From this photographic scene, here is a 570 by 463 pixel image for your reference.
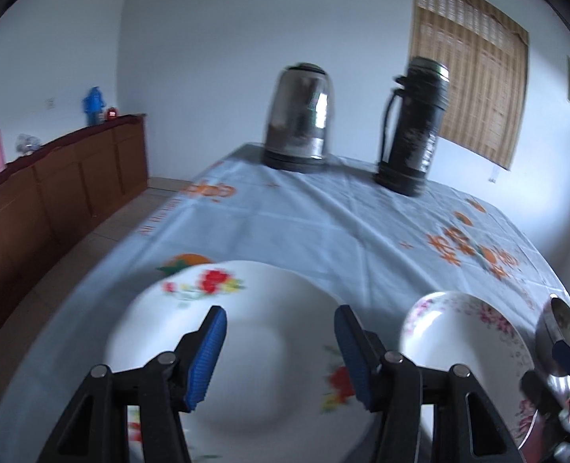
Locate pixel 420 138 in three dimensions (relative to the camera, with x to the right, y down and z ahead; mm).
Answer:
(290, -204, 435)

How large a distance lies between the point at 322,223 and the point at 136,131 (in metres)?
2.19

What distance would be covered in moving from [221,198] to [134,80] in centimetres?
229.1

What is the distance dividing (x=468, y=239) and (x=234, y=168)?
499 mm

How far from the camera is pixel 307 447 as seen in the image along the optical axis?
0.09 m

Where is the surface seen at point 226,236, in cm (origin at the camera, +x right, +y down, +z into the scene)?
(-7.0, 0.6, 28.5)

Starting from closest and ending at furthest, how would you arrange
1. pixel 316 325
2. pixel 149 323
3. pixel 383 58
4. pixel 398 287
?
pixel 149 323 < pixel 316 325 < pixel 398 287 < pixel 383 58

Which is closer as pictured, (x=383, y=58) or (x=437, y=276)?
(x=437, y=276)

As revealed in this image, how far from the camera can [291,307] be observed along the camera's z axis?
0.19m

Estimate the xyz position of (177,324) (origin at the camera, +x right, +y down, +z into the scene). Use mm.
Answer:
(-82, 69, 160)

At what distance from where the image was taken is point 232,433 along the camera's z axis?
4.24 inches

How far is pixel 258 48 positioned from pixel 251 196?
1657 millimetres

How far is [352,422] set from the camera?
104mm

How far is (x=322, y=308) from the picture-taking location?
180mm

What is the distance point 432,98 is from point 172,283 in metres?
0.55

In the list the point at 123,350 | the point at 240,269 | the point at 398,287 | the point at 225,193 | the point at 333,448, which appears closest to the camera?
the point at 333,448

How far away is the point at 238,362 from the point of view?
0.15 metres

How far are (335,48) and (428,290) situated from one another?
174.3 cm

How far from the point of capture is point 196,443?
9.1cm

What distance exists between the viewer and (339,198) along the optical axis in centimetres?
42.0

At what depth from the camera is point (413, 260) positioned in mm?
290

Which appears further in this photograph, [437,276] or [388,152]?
[388,152]

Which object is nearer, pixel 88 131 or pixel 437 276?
pixel 437 276
